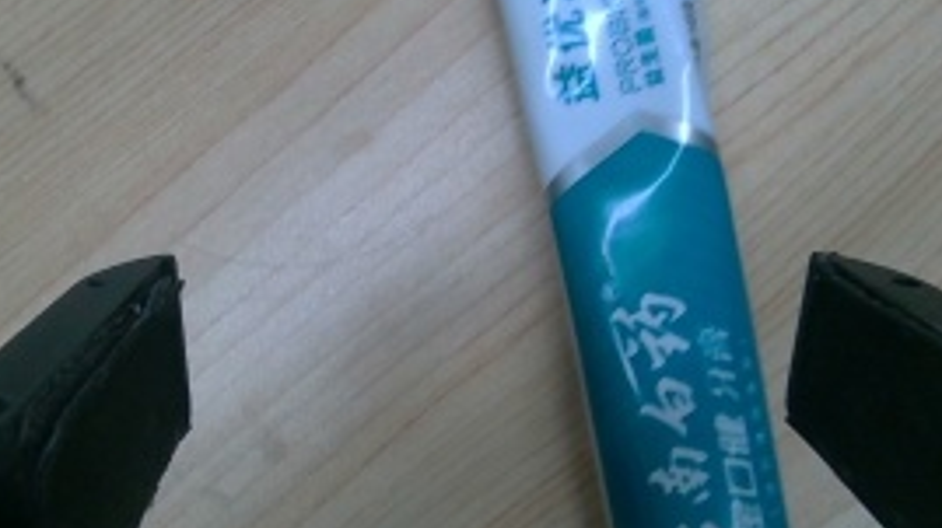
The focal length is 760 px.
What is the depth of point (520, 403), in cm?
15.8
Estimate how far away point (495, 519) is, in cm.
15.7
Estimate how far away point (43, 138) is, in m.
0.17
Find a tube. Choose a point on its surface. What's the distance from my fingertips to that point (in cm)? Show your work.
Where the fingertips would meet: pixel (471, 302), depth ≈ 11.4 cm
Tube: pixel (653, 288), depth ≈ 13.5 cm
Ahead = object depth − fingertip depth = 13.5 − 11.4 = 2.1 cm
Right of the fingertips ≈ 3.4 cm
Down from the fingertips ≈ -0.1 cm
Straight-line distance = √(ahead² + right² + down²) = √(2.1² + 3.4² + (-0.1)²) = 4.0 cm
